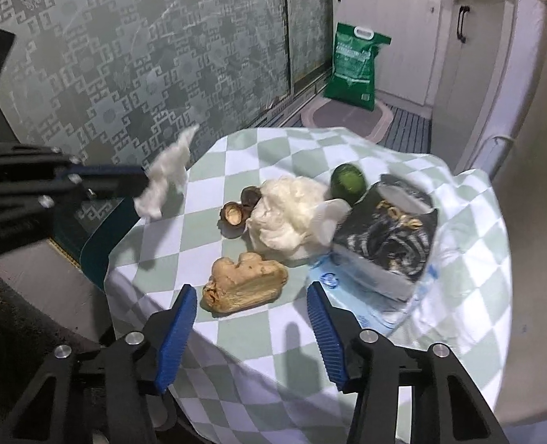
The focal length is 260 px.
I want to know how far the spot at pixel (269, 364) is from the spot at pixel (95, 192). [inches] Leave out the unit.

5.1

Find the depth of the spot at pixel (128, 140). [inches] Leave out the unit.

17.7

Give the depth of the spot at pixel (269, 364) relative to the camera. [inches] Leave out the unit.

4.6

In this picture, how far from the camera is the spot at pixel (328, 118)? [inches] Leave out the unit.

42.3

